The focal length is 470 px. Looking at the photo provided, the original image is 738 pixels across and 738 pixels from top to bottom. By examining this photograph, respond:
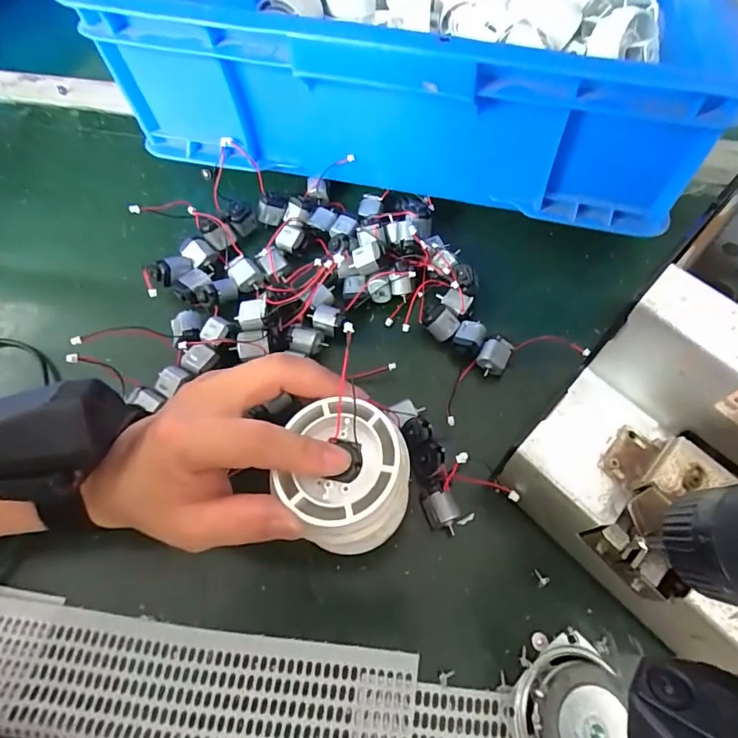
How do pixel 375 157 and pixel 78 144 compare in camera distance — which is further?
pixel 78 144

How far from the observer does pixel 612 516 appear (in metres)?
0.20

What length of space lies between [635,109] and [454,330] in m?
0.17

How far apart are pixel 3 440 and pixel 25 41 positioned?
0.64 meters

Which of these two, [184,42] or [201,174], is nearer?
[184,42]

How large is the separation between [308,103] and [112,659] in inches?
13.34

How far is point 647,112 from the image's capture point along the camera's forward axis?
227 mm

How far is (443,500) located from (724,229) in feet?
0.65

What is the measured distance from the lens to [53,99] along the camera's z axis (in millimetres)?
442

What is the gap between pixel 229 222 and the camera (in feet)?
1.15

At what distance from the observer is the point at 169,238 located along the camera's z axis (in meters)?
0.37

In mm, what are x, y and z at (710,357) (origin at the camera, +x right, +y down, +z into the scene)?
(124, -5, 157)

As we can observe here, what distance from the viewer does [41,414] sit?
21.0 centimetres

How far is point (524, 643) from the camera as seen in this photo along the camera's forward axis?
0.823ft

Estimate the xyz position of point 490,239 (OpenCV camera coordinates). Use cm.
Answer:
(9.6, -10.2, 34.4)

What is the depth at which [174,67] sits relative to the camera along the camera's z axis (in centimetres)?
30.6

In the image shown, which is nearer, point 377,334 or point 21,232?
point 377,334

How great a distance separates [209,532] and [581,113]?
28.4 cm

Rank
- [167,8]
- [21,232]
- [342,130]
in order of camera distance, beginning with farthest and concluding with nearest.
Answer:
[21,232], [342,130], [167,8]

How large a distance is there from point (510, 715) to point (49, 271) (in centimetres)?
41.4

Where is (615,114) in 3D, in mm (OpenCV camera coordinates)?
(141, -146, 235)

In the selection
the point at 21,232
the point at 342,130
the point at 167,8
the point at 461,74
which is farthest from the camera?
the point at 21,232

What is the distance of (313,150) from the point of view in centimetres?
37.2
